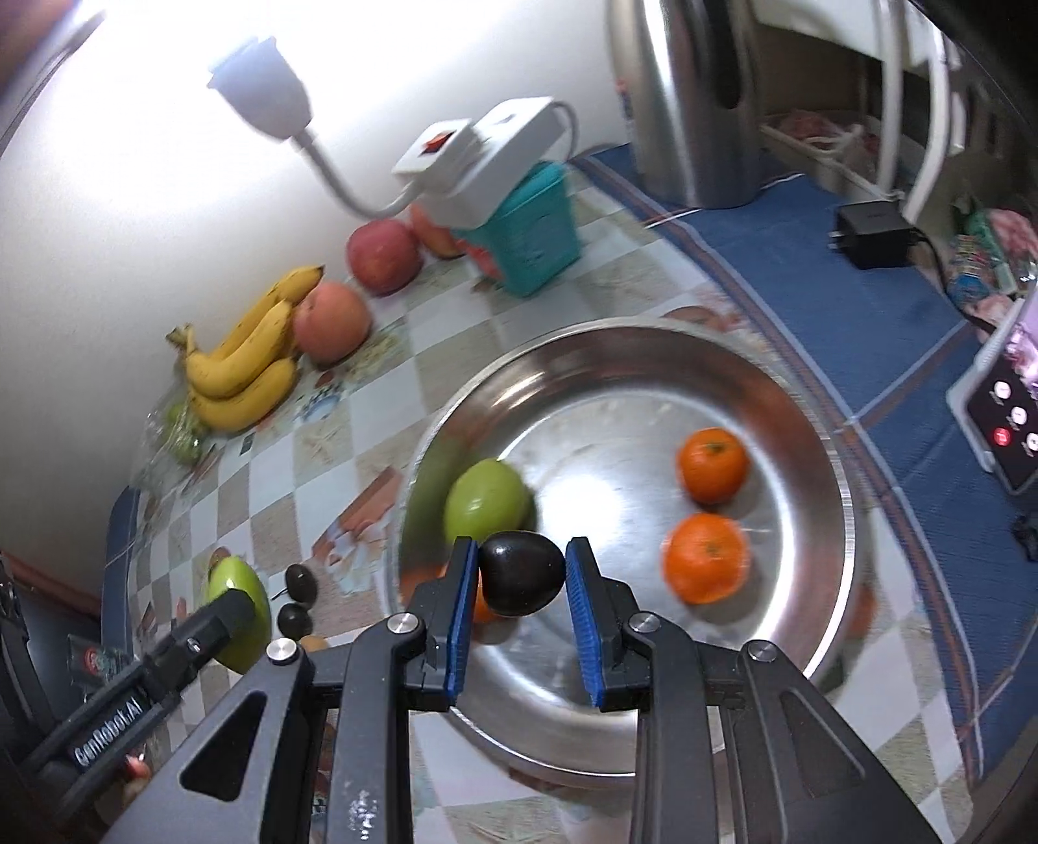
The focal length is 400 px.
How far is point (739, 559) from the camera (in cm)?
14.4
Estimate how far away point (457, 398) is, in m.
0.226
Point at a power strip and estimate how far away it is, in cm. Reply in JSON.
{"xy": [490, 160], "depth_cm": 18.9}
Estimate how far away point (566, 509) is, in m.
0.212
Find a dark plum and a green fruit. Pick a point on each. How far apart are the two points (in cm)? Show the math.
Dark plum: at (521, 572), depth ≈ 11.9 cm
Green fruit: at (485, 504), depth ≈ 19.3 cm
Gap across the image ≈ 2.0 cm
Depth gap = 19.3 - 11.9 = 7.4 cm
Straight-line distance = √(gap across the image² + depth gap²) = √(2.0² + 7.4²) = 7.7 cm
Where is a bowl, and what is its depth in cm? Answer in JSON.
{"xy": [837, 513], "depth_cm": 13.4}
